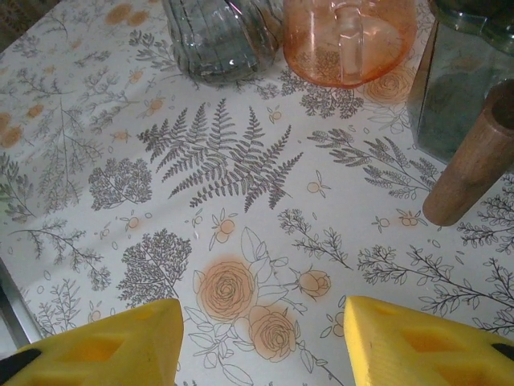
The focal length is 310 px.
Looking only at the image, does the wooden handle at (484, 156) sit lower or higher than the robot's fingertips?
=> higher
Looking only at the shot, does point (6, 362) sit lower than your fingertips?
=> yes
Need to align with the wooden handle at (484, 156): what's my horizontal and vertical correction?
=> 3in to the right / 1in up
